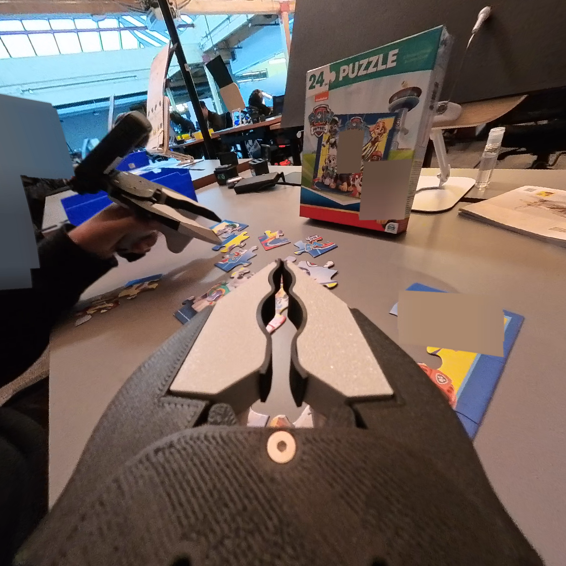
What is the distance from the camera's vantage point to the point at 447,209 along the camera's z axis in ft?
1.238

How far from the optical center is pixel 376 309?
24.2 centimetres

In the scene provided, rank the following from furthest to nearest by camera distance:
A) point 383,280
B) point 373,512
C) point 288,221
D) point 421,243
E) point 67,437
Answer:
point 288,221, point 421,243, point 383,280, point 67,437, point 373,512

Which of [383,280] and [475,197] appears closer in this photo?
[383,280]

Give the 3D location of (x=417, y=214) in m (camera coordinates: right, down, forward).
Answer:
(0.218, -0.110, 0.384)

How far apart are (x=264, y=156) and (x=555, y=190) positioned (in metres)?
0.722

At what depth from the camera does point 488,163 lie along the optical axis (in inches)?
15.56

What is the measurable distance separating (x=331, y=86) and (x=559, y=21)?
0.223 metres

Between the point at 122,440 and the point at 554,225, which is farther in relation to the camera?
the point at 554,225

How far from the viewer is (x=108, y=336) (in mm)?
295

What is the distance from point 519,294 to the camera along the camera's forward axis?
8.70 inches

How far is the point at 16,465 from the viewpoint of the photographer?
0.639 ft

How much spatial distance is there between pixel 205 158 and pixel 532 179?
410.7cm

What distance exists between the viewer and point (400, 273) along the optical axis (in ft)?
0.915

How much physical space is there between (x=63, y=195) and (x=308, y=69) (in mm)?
1542

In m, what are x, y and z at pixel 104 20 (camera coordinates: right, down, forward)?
(-3.560, -5.221, 4.728)

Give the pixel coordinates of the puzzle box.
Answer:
[367, 128]

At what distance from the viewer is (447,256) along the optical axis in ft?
0.939
